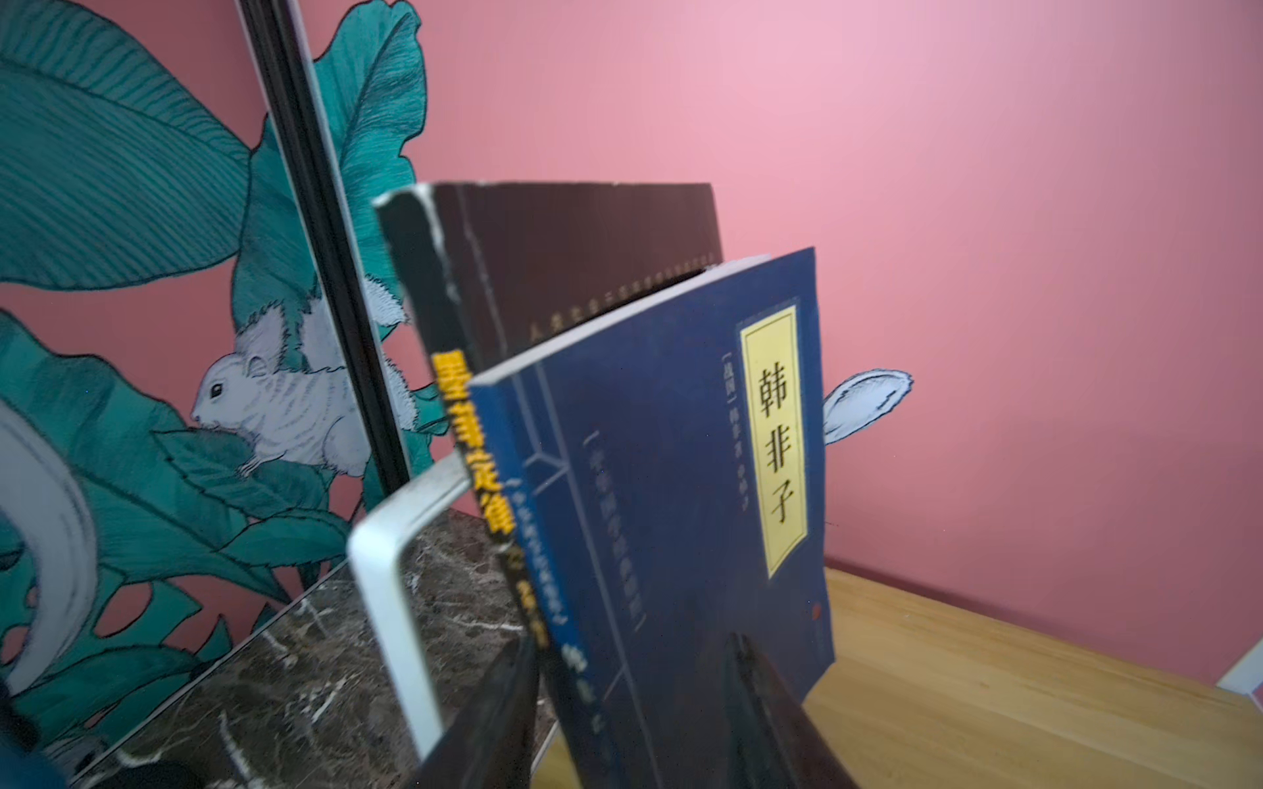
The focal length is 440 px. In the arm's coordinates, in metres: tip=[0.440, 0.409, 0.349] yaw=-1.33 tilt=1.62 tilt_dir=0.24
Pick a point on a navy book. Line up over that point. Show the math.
Navy book: pixel (669, 478)
Going straight down, the gripper lands at: (622, 711)
Offset right in the picture ≈ 0.013 m
Offset up in the picture ≈ 0.033 m
Picture right, in the arm's axes = (cos(yaw), sin(yaw)) = (cos(-1.33), sin(-1.33)) = (0.238, -0.971)
Picture up, in the arm's axes = (-sin(yaw), cos(yaw)) = (0.971, 0.238)
Move = offset right * picture right + offset up * picture up = 0.013 * (0.238, -0.971) + 0.033 * (0.971, 0.238) = (0.035, -0.005) m
New position = tip + move = (0.440, 0.409) + (0.035, -0.005) = (0.475, 0.404) m
Length of the move = sqrt(0.035^2 + (-0.005)^2) = 0.035 m
Lined up before the move (within 0.02 m)? 0.035 >= 0.02, so no
